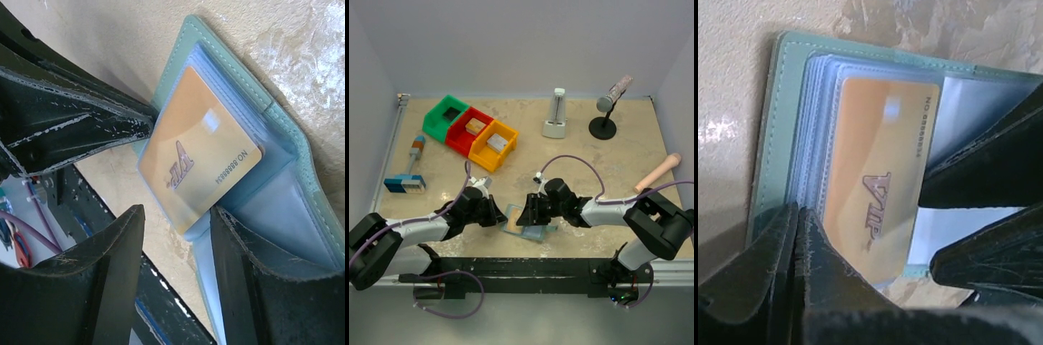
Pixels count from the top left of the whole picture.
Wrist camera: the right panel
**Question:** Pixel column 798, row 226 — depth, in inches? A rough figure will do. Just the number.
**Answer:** 5

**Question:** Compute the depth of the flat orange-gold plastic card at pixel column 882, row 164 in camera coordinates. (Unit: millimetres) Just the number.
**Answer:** 164

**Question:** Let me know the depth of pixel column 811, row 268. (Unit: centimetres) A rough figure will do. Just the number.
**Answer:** 9

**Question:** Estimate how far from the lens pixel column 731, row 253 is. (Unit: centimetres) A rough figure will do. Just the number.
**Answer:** 14

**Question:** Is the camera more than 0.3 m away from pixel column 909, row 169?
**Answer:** No

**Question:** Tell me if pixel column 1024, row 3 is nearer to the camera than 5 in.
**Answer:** No

